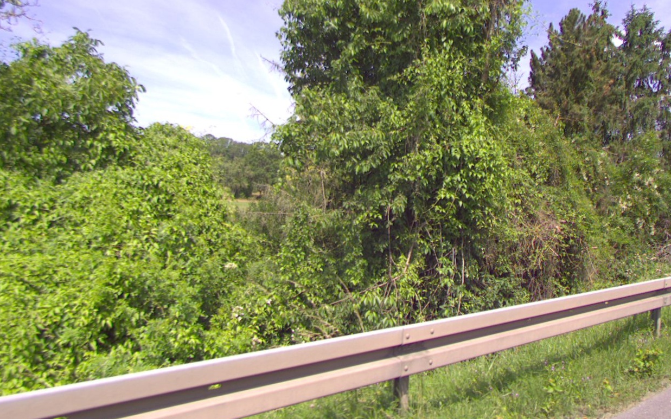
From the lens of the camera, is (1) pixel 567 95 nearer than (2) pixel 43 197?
No

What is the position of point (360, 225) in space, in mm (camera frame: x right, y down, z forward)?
(360, 207, 7409)

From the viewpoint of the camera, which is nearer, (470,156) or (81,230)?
(81,230)

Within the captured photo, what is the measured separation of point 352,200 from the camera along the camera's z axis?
715cm

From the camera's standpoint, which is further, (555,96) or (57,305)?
(555,96)

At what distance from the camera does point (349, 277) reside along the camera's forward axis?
7929mm

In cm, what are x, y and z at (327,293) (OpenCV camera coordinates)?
(-12, 125, 837)

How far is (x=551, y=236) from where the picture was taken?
10.5 metres

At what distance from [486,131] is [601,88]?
1507 centimetres

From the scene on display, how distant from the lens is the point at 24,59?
317 inches

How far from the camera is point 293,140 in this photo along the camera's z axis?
7.78 meters

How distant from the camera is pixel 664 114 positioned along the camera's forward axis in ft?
79.7

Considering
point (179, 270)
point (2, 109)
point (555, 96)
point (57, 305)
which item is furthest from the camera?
point (555, 96)

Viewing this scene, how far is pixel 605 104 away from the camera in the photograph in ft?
71.7

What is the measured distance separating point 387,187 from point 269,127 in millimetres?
1878

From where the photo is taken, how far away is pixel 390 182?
7785mm

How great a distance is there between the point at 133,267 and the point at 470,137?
4854 mm

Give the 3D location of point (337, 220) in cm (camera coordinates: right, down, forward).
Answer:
(4, 15, 764)

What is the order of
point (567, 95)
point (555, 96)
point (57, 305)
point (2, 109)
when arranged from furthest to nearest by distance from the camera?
point (555, 96)
point (567, 95)
point (2, 109)
point (57, 305)

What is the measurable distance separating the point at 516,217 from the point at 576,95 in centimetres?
1304

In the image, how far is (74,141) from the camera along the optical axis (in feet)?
25.7

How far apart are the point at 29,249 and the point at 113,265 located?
1.31 meters

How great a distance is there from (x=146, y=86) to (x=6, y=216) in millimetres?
2514
